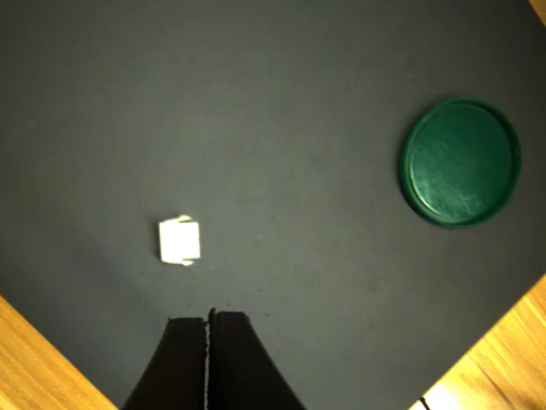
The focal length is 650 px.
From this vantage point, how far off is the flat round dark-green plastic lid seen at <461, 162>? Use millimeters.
381 millimeters
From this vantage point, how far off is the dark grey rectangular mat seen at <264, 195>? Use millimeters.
376 millimeters
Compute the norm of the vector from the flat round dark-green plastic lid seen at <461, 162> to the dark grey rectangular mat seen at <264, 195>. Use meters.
0.115 meters
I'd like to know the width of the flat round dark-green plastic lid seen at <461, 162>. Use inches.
2.8 inches
